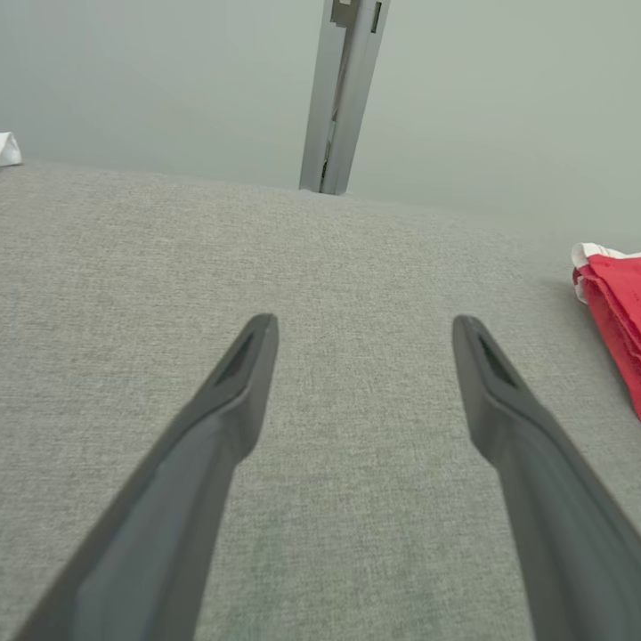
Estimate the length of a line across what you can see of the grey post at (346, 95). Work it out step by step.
Actual size ≈ 7.7 cm
Opposite edges: (312, 90), (366, 99)
Apparent size = √((366 - 312)² + (99 - 90)²) = 55 px
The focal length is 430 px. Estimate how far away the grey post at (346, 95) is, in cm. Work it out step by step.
Distance = focal length · actual size / apparent size = 430 · 7.7 / 55 = 60.2 cm
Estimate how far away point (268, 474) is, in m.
0.16
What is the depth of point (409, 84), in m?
0.61
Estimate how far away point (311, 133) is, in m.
0.62
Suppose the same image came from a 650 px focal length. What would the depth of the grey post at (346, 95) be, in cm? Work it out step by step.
Distance = focal length · actual size / apparent size = 650 · 7.7 / 55 = 91.0 cm
